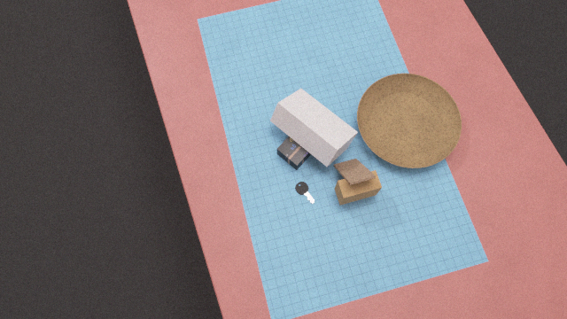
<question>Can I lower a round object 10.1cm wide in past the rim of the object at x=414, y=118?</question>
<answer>Yes.</answer>
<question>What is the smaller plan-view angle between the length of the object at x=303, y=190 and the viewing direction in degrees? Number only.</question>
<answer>35</answer>
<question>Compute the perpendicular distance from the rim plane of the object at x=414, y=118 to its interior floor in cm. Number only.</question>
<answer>2.1</answer>
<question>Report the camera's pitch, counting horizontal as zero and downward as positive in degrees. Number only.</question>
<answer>71</answer>
